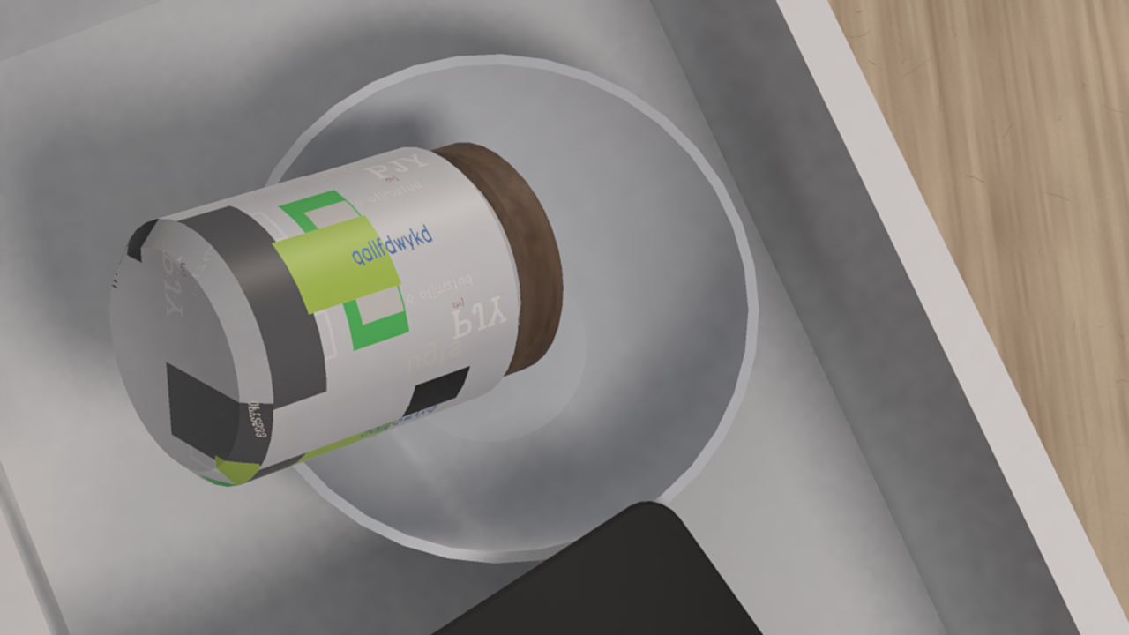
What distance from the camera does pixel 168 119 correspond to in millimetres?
808

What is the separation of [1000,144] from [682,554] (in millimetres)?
190

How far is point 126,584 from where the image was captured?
0.772 m

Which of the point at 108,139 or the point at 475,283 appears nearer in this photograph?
the point at 475,283

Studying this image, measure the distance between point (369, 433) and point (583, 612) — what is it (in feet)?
0.243

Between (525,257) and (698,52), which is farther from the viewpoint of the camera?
(698,52)

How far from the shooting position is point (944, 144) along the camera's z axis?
83.0cm

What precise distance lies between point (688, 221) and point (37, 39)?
0.204m

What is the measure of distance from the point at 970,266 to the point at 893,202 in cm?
13.1

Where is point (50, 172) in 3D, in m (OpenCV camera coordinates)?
(-0.154, -0.043, 0.801)

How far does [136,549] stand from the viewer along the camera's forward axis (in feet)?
2.542

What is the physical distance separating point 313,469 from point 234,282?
0.091 meters

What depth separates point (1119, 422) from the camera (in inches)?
31.97

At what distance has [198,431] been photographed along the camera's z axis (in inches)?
26.91

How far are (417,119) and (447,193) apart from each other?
0.260 feet

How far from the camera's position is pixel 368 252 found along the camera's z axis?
68.3 centimetres

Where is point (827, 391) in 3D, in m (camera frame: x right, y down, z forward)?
(0.079, 0.022, 0.804)

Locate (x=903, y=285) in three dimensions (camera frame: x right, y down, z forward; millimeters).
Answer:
(89, -8, 699)

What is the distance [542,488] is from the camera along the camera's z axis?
777 millimetres

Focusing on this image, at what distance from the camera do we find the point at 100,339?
789 millimetres

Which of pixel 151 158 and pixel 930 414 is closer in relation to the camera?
pixel 930 414
